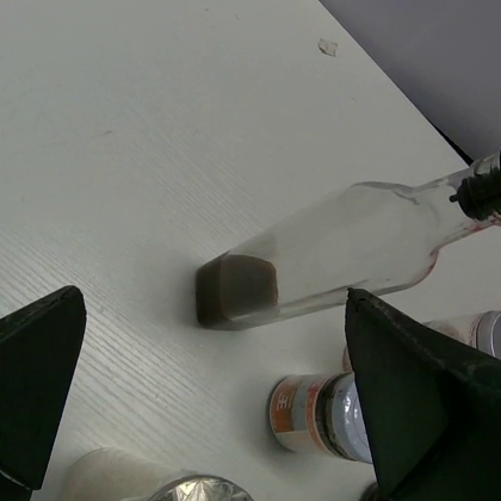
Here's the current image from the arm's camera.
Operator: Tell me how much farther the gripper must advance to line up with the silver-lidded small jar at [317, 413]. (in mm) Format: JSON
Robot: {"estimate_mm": 36}
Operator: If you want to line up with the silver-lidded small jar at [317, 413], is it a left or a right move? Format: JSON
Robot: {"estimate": "right"}
